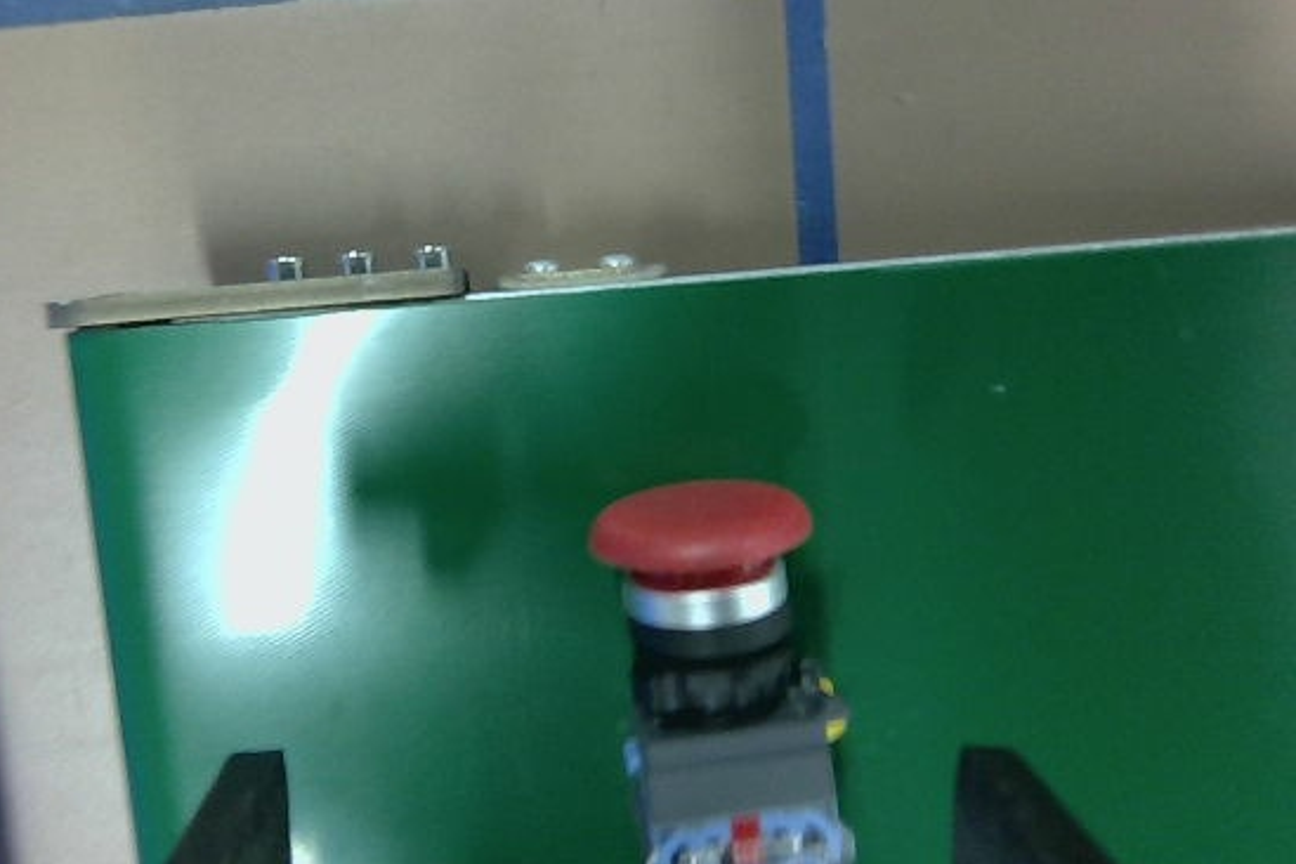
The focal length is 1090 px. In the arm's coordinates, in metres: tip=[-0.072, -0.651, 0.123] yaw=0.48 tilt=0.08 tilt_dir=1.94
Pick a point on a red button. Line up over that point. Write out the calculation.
Red button: pixel (690, 534)
Going straight down, the gripper lands at: (609, 657)
Gap right in the image ≈ 0.014 m
Gap up in the image ≈ 0.027 m
Image right, in the arm's axes = (cos(yaw), sin(yaw)) = (cos(0.48), sin(0.48)) = (0.887, 0.462)
Image up, in the arm's axes = (-sin(yaw), cos(yaw)) = (-0.462, 0.887)
Move = gap right × image right + gap up × image up = 0.014 × (0.887, 0.462) + 0.027 × (-0.462, 0.887) = (0.000, 0.030) m
Goal = tip + move = (-0.072, -0.651) + (0.000, 0.030) = (-0.072, -0.621) m
Length of the move = √(0.000² + 0.030²) = 0.030 m
Lined up already (within 0.02 m)? 0.030 ≥ 0.02, so no
